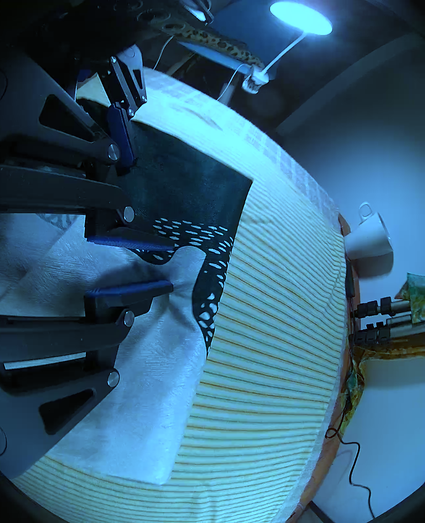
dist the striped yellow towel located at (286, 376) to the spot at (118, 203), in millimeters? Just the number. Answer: 203
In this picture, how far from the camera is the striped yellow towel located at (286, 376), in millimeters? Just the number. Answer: 171
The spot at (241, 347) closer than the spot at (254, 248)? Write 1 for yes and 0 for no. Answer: 1
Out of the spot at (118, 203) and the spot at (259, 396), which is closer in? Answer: spot at (118, 203)
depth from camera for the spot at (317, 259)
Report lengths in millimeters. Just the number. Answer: 270
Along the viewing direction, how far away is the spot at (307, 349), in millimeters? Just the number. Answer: 198
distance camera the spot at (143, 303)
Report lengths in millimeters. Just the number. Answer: 88
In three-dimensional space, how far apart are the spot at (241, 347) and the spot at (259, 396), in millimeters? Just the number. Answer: 52
